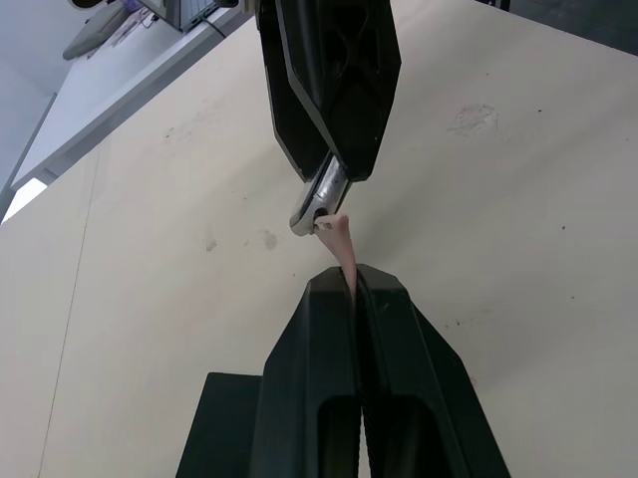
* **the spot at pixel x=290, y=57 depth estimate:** 9.6 centimeters
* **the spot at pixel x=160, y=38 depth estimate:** 82.6 centimeters
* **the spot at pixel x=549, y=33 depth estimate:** 22.3 centimeters
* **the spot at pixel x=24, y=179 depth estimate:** 83.6 centimeters
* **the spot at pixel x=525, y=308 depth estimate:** 14.6 centimeters
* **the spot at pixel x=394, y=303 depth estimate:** 7.4 centimeters
